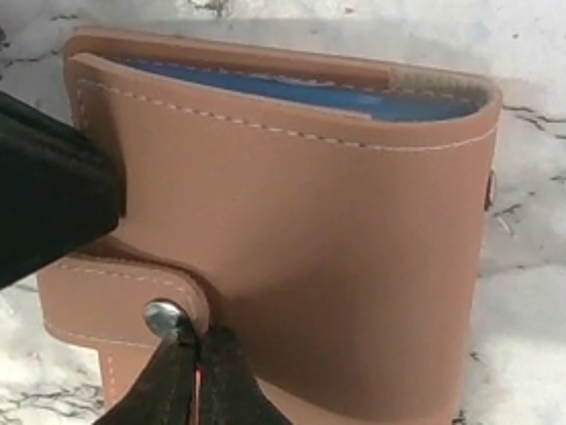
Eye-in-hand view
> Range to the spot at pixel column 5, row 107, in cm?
12.6 cm
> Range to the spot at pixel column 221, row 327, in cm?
14.3 cm
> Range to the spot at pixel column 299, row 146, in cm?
12.0 cm
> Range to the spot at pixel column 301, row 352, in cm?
13.9 cm
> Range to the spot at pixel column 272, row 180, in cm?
12.5 cm
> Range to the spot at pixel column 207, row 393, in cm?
10.9 cm
